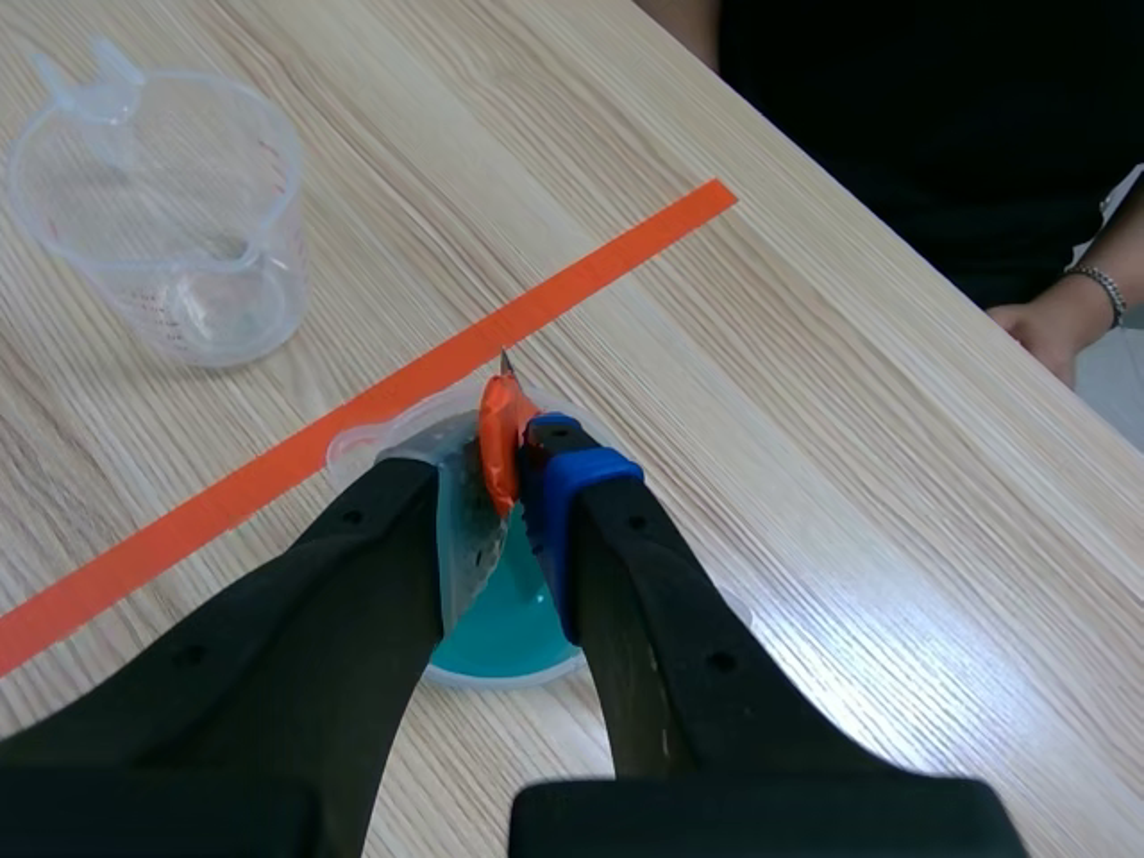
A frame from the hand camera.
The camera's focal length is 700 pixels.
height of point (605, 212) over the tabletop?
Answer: 0 millimetres
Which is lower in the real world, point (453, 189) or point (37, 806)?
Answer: Point (453, 189)
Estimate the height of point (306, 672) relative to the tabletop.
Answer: 216 millimetres
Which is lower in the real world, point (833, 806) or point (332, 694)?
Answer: Point (332, 694)
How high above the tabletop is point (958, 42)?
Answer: 34 millimetres
